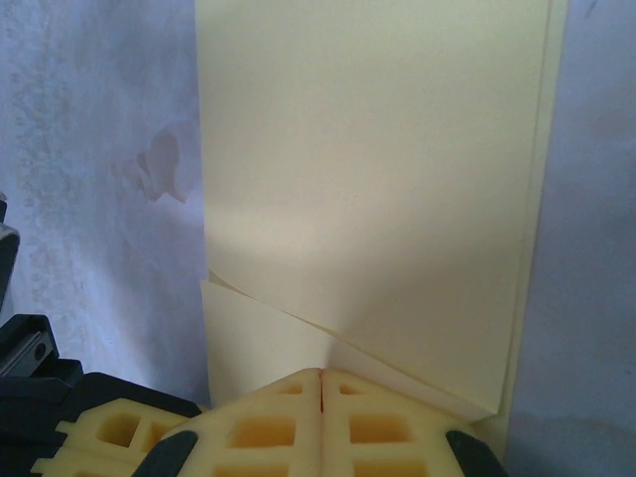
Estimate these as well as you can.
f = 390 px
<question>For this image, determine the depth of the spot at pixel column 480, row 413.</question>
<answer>69 millimeters</answer>
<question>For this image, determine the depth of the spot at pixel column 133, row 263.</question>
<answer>186 millimeters</answer>
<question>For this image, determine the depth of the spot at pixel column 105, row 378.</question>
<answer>125 millimeters</answer>
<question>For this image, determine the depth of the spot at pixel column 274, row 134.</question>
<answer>102 millimeters</answer>
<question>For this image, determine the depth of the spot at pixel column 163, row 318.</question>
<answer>168 millimeters</answer>
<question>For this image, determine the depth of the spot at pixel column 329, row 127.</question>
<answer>88 millimeters</answer>
